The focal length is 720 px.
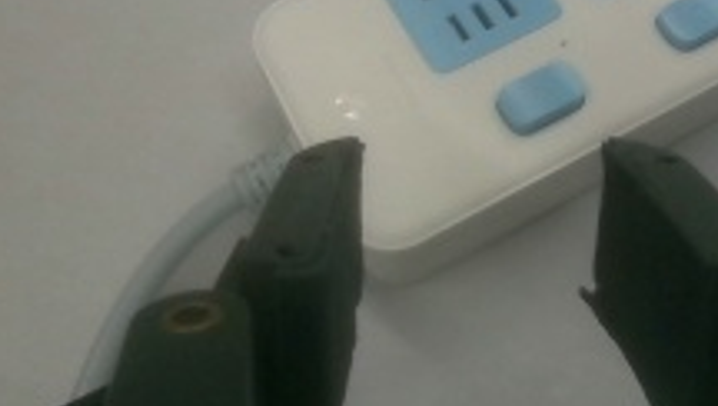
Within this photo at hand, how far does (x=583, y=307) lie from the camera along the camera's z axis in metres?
0.17

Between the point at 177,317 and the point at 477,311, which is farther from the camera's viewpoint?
the point at 477,311

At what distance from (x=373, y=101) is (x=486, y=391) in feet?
0.23

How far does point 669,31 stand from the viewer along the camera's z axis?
15.3 cm

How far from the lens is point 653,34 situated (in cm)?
15.5

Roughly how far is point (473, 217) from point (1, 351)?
11.8cm

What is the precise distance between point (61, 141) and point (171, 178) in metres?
0.03

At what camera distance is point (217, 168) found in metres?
0.19

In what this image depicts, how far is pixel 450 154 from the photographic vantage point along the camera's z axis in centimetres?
15.2

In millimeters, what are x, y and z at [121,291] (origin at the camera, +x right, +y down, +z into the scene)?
(-54, 20, 172)

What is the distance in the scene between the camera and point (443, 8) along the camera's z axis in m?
0.17

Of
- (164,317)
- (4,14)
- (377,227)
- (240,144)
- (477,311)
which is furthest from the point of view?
(4,14)

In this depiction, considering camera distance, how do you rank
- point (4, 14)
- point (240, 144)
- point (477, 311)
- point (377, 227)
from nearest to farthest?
point (377, 227), point (477, 311), point (240, 144), point (4, 14)

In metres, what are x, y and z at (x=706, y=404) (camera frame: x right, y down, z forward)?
(0.036, 0.021, 0.074)

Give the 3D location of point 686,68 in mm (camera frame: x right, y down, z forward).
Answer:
(72, -30, 152)

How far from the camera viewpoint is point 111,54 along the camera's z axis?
0.21m

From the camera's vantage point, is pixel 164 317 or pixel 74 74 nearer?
pixel 164 317

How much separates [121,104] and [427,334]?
4.11 inches

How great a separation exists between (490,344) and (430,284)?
20 mm

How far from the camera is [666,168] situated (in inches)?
3.51

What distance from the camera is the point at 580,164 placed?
0.15 metres

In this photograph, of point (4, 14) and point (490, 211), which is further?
point (4, 14)

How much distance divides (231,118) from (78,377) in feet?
0.24
